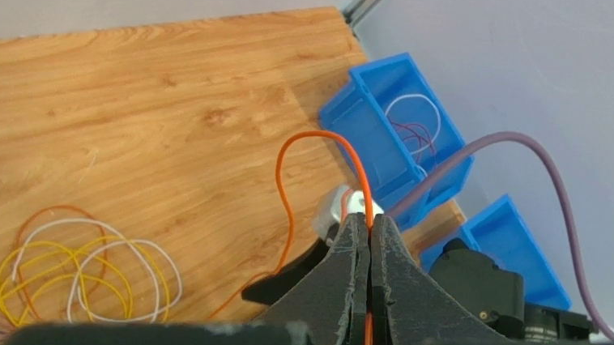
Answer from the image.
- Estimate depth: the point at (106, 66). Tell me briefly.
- Approximately 0.660 m.
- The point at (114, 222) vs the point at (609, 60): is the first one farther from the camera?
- nope
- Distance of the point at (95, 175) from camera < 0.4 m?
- nope
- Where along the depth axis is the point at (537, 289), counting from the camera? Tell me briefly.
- Maybe 0.815 m.
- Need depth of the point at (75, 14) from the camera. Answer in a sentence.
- The point at (75, 14) sits about 0.629 m away.
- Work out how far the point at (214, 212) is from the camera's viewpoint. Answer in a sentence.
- It's about 0.653 m away.
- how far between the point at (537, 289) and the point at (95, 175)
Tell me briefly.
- Around 0.663 m, point to point.
